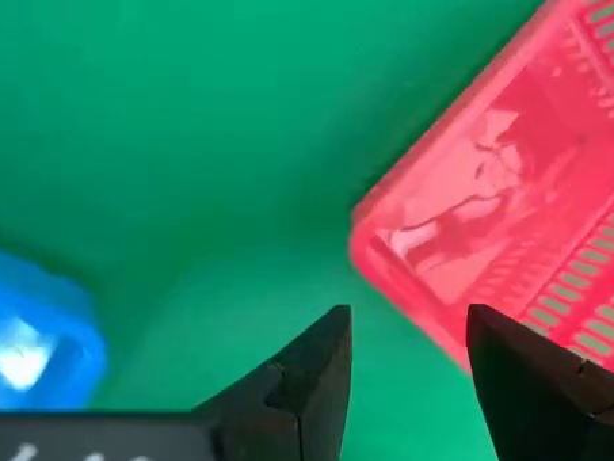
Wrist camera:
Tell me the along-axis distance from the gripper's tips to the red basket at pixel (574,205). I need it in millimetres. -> 95 mm
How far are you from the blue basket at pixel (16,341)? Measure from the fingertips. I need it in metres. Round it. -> 0.12 m
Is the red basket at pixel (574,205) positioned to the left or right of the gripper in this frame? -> right
